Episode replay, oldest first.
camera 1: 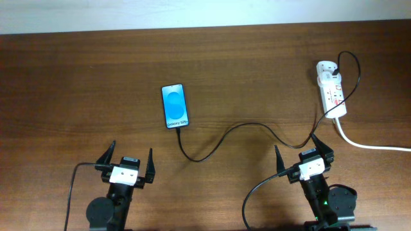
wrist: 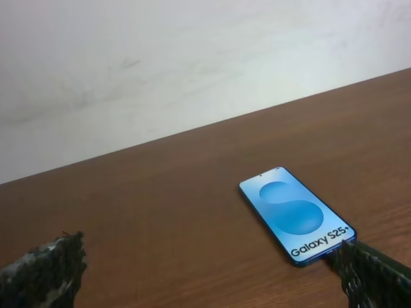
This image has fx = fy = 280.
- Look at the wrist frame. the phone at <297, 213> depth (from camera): 0.329 meters
